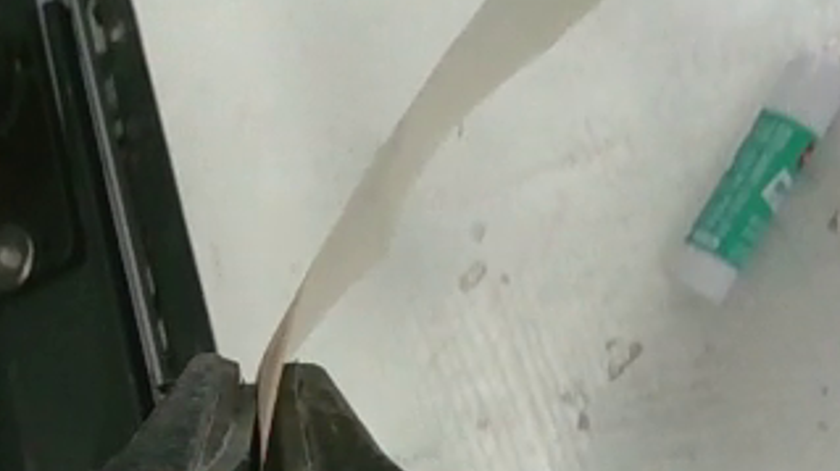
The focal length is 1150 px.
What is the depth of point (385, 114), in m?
0.44
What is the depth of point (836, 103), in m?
0.35
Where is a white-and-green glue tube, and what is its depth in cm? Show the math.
Position in the image: (807, 96)
Endpoints: (690, 285), (833, 58)
Span in pixels = sqrt((833 - 690)**2 + (285 - 58)**2) = 268 px
True span ~ 8.4 cm
Depth = focal length * true span / span in pixels = 1150 * 8.4 / 268 = 36.0 cm
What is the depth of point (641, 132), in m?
0.39
